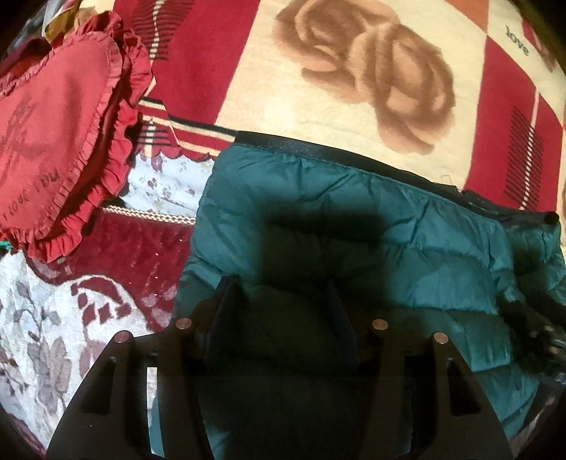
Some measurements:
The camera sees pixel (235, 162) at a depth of 0.125 m.
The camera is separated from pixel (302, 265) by 0.116 m.
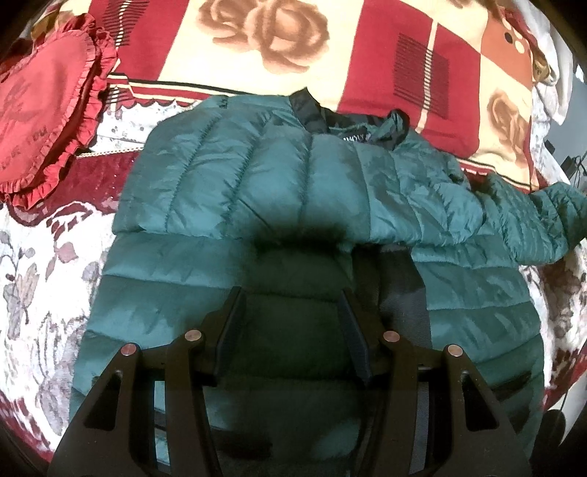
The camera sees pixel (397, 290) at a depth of 0.140 m.
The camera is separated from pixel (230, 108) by 0.211 m.
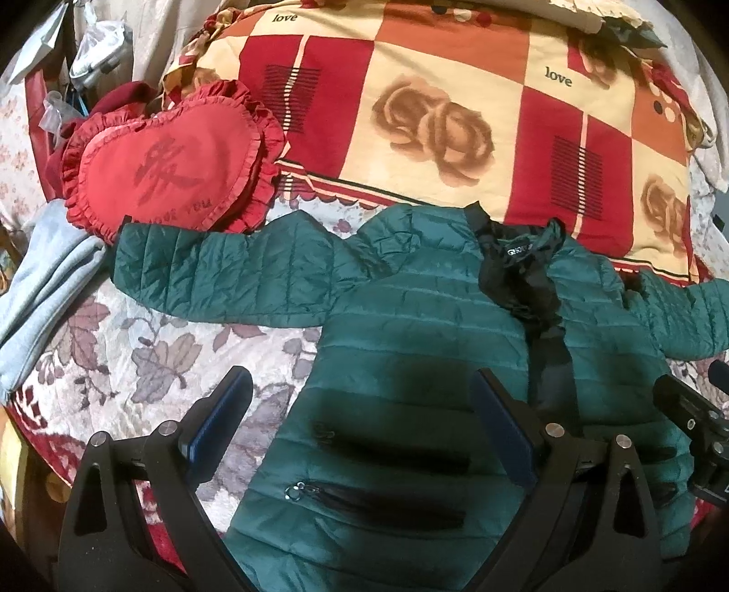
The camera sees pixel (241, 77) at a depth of 0.380 m.
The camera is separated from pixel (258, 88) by 0.390 m.
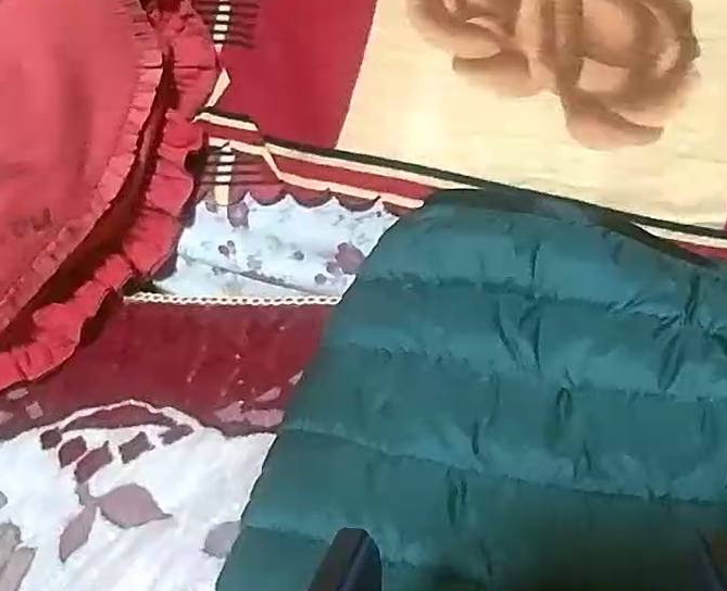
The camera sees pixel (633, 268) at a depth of 0.244 m.
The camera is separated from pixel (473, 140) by 0.441 m.
